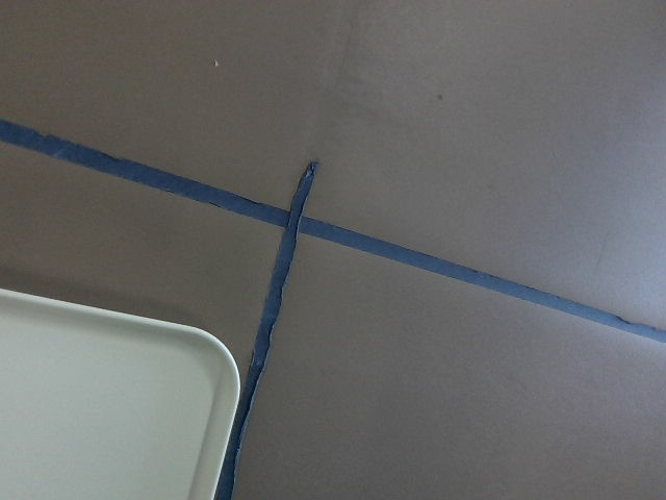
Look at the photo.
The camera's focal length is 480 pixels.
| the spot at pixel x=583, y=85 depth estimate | 0.382 meters |
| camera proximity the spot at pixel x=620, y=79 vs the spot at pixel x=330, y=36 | the spot at pixel x=330, y=36 |
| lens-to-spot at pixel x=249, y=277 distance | 0.274 meters |
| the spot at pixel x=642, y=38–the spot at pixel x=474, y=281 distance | 0.274 meters |
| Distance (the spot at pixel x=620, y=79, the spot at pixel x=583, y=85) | 0.046 meters |
